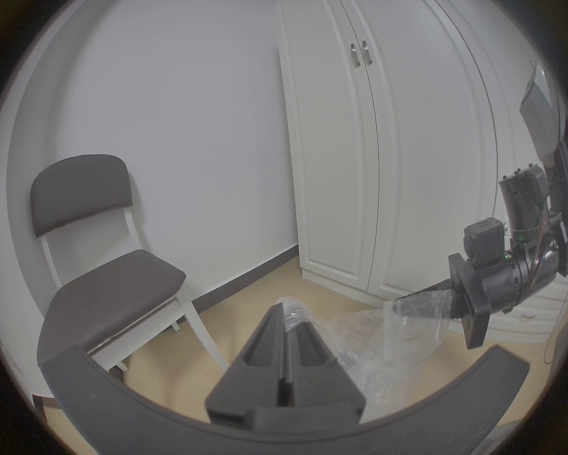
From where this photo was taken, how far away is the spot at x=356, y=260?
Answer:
61.6 cm
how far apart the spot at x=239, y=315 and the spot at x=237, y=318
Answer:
1.9 cm
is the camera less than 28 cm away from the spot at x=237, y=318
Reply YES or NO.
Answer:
NO
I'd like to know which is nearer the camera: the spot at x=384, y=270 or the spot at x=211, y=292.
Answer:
the spot at x=384, y=270
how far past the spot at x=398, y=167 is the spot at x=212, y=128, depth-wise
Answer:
19.2 cm
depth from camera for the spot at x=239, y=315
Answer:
66.7 cm
